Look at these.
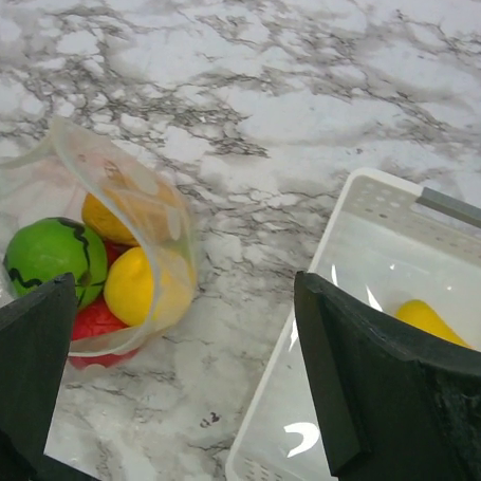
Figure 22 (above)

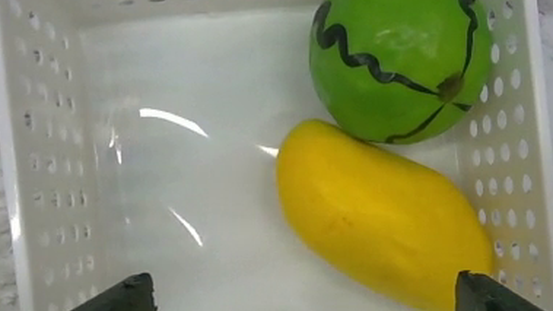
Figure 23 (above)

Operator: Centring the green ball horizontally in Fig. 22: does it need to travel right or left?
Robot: right
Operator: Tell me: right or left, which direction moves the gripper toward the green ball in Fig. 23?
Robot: right
